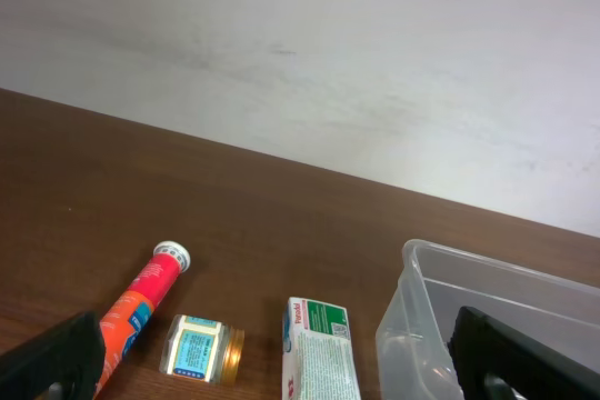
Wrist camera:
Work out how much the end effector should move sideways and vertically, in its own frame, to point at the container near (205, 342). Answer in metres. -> It's 0.050 metres left and 0.118 metres down.
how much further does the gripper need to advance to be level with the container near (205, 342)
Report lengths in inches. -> The container near (205, 342): 4.0 inches.
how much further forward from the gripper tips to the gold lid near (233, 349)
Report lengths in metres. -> About 0.103 metres, forward only.
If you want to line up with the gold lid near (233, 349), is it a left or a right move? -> Left!
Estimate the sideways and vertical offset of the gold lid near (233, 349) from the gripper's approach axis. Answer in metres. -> You'd move 0.031 metres left and 0.124 metres down.
